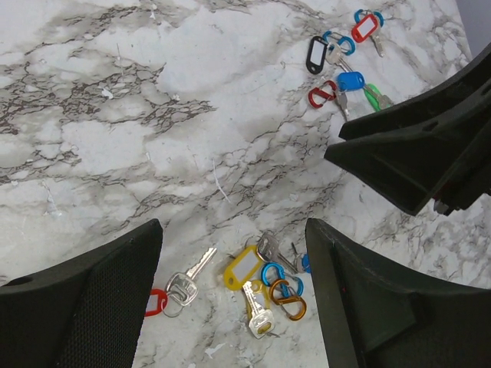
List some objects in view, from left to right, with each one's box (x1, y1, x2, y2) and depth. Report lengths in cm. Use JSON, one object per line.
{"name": "silver key", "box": [165, 248, 217, 307], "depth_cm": 24.0}
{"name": "yellow key tag", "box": [223, 245, 263, 291], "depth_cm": 26.4}
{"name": "silver key", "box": [242, 281, 275, 339], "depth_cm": 26.8}
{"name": "yellow key tag", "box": [246, 280, 270, 320], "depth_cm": 27.2}
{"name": "silver key", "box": [257, 233, 297, 274], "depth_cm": 28.2}
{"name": "blue carabiner", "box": [261, 262, 290, 297], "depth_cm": 28.3}
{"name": "orange carabiner", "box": [269, 279, 307, 321], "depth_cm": 28.2}
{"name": "black key tag", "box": [306, 36, 328, 74], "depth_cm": 35.1}
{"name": "red carabiner", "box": [308, 80, 337, 109], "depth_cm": 34.3}
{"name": "blue carabiner", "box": [322, 31, 356, 56], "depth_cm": 37.4}
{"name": "silver key", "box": [325, 43, 353, 72], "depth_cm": 36.6}
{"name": "silver key", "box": [335, 90, 349, 119], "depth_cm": 36.1}
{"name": "blue key tag", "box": [337, 71, 365, 91], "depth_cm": 36.1}
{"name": "red key tag", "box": [351, 14, 378, 43], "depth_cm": 40.0}
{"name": "silver key", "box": [371, 23, 384, 58], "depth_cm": 41.1}

